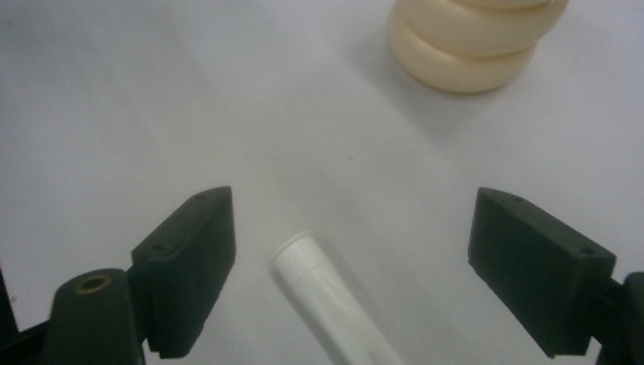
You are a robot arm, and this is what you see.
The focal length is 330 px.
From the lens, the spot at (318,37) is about 10.5in away.
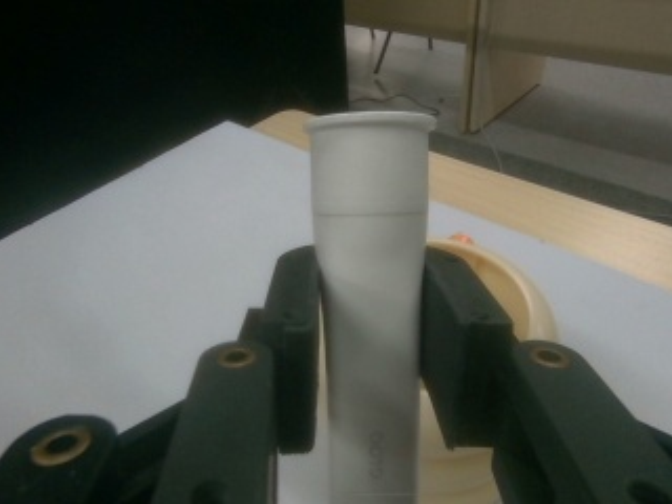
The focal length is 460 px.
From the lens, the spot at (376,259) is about 3.0in away.
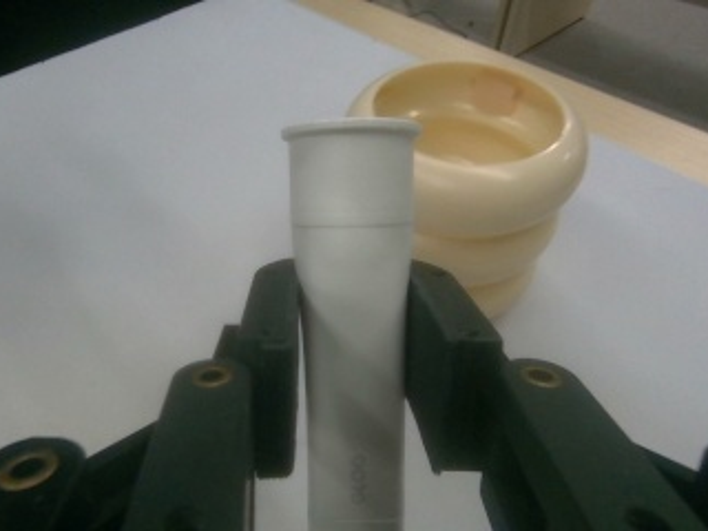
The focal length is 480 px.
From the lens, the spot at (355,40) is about 18.2in away.
